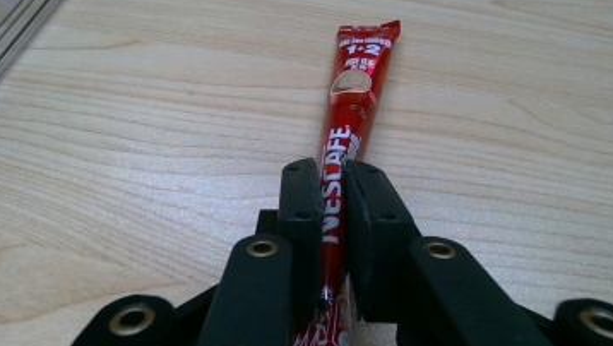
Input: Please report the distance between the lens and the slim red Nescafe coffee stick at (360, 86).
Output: 0.126 m
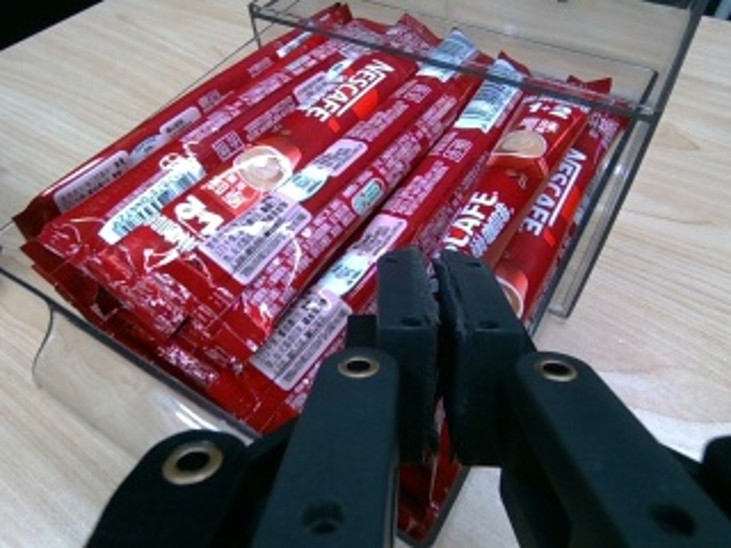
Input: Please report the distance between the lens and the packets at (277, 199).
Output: 0.129 m
